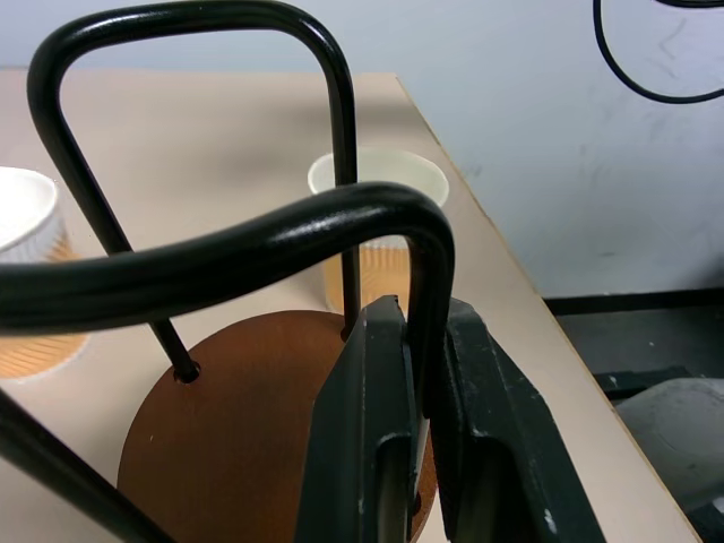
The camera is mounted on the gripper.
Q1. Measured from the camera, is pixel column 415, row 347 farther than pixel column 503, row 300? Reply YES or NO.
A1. NO

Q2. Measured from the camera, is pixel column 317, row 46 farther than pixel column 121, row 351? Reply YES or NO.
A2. NO

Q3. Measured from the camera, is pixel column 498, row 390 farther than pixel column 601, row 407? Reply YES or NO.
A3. NO

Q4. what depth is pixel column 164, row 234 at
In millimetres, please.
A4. 311 millimetres

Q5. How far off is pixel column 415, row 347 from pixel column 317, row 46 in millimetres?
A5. 60 millimetres

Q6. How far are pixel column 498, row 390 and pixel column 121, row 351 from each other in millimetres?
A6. 231 millimetres

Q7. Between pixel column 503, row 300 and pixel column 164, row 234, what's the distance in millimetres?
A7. 235 millimetres

